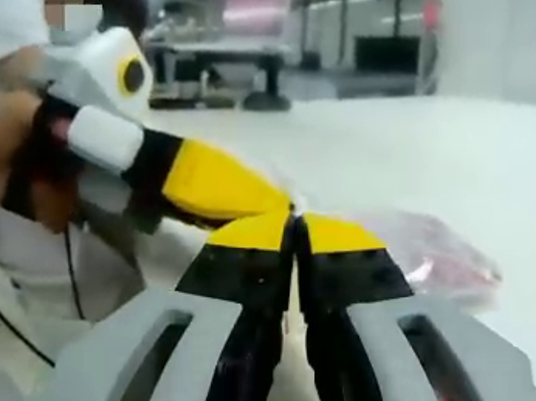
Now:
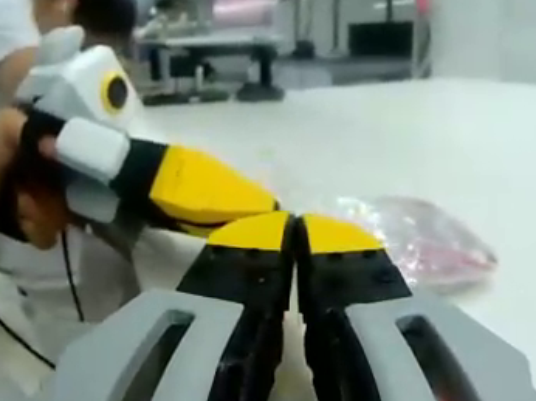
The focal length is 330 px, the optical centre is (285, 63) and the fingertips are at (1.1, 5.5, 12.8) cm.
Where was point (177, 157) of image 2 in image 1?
[191, 150]
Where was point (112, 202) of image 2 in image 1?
[124, 193]
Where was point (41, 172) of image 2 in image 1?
[52, 160]
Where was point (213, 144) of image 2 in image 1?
[224, 143]
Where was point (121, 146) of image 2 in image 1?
[135, 136]
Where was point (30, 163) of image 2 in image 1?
[42, 148]
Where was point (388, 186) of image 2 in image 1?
[390, 198]
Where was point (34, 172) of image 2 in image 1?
[45, 160]
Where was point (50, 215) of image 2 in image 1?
[60, 205]
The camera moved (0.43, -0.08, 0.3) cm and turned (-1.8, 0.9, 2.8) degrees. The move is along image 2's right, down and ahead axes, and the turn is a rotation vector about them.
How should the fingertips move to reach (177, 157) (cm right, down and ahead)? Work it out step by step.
Match in image 1: (191, 150)
Lens distortion: too large to triangulate
Estimated depth ≈ 14.1 cm
Right of the camera ≈ -5.0 cm
Down from the camera ≈ 4.3 cm
From the fingertips = (right, down, depth) - fingertips = (-5.0, 4.3, 14.1) - (1.1, 5.5, 12.8) = (-6.1, -1.2, 1.3) cm
Would closing now pinch that exact spot? no
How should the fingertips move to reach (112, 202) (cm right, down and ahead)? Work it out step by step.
Match in image 1: (124, 193)
Lens distortion: large, but it mostly cancels out here
With the camera's turn undone = (124, 193) rotated by (1.8, -0.9, -2.8) degrees = (126, 190)
Shift in x = 126 - 112 = 14 px
Pixels from centre = 126 - 285 = -159 px
Depth = (focal length · move right - pixels from centre · move ahead) / shift = (330 · 0.43 - (-159) · 0.3) / 14 = (141.9 - (-47.7)) / 14 = 189.6 / 14 = 13.5 cm
Right of the camera ≈ -8.5 cm
Down from the camera ≈ 6.8 cm
From the fingertips = (right, down, depth) - fingertips = (-8.5, 6.8, 13.5) - (1.1, 5.5, 12.8) = (-9.6, 1.3, 0.7) cm
Would closing now pinch that exact spot? no
